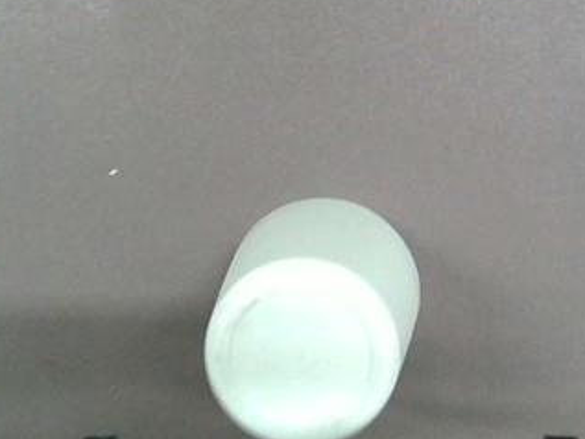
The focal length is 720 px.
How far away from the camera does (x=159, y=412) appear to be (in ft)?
0.99

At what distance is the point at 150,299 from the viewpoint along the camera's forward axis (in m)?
0.30

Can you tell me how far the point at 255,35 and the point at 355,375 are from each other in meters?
0.15

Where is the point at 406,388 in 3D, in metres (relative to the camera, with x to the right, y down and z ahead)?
(0.047, 0.069, 0.289)

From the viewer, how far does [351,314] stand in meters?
0.18

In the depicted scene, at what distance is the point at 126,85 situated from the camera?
0.29m

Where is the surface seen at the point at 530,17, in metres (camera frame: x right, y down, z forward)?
(0.092, -0.078, 0.267)

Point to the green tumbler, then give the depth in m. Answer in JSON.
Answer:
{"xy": [310, 347], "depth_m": 0.186}

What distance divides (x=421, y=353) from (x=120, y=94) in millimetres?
158

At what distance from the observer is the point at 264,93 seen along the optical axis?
28.2 centimetres

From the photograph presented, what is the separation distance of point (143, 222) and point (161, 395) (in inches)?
2.84

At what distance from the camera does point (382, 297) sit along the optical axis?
18.6 cm

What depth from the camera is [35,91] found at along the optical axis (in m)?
0.29

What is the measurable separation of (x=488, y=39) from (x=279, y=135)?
3.52 inches

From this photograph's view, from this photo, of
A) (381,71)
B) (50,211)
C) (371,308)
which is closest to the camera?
(371,308)

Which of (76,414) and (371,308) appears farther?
(76,414)

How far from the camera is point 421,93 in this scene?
27.5 centimetres
